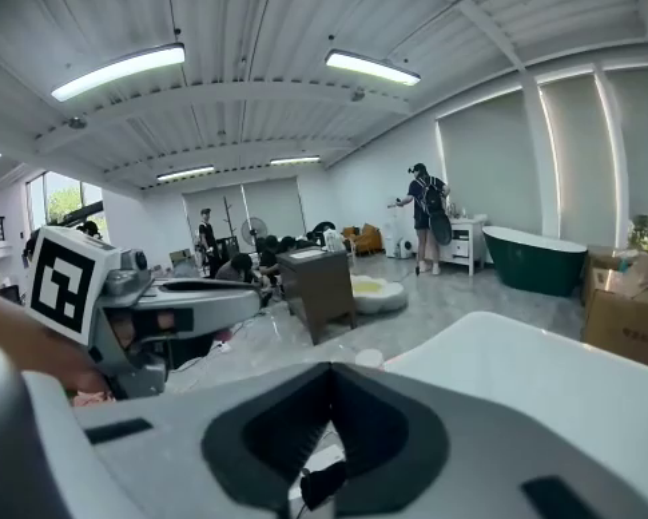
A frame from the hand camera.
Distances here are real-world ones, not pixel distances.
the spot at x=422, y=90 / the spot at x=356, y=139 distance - 2.1 m
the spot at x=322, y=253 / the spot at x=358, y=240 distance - 3.0 m
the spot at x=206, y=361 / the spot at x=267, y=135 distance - 3.9 m
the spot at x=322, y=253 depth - 1.9 m
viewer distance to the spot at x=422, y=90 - 2.5 m
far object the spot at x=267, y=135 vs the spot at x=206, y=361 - The spot at x=267, y=135
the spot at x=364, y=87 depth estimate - 2.4 m
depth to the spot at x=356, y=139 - 4.4 m
